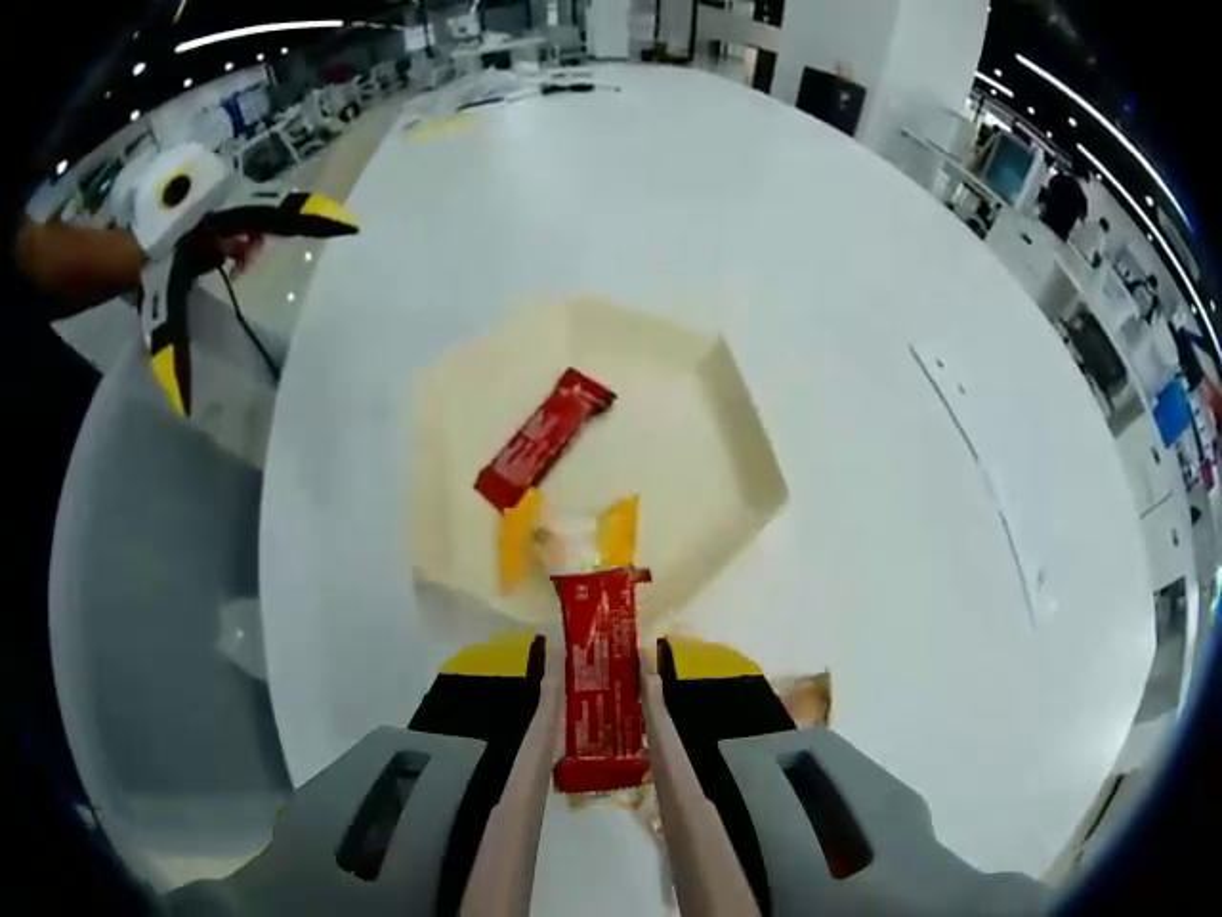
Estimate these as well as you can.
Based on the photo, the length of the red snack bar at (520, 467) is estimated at 97 millimeters.
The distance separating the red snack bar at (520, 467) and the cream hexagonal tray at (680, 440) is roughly 96 millimeters.
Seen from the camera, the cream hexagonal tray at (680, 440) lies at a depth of 242 millimeters.
